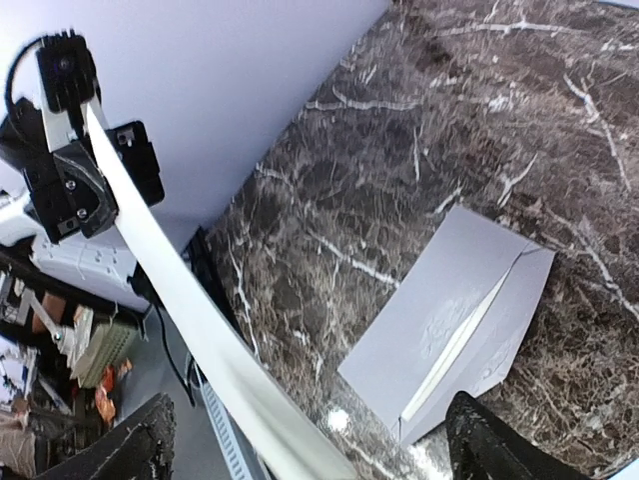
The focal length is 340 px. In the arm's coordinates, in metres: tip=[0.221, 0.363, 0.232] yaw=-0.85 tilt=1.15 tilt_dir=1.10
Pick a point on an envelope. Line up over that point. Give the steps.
Envelope: at (446, 335)
Spot straight below the gripper: (480, 413)
Error right in the picture ≈ -0.021 m
Error up in the picture ≈ 0.076 m
Picture right, in the arm's axes = (cos(yaw), sin(yaw)) = (cos(-0.85), sin(-0.85)) = (0.660, -0.751)
Picture up, in the arm's axes = (-sin(yaw), cos(yaw)) = (0.751, 0.660)
Move = error right × picture right + error up × picture up = -0.021 × (0.660, -0.751) + 0.076 × (0.751, 0.660) = (0.043, 0.066) m
Target = tip + move = (0.221, 0.363) + (0.043, 0.066) = (0.264, 0.429) m
Distance to move = √(0.043² + 0.066²) = 0.079 m
Lined up already (within 0.02 m)? 0.079 ≥ 0.02, so no
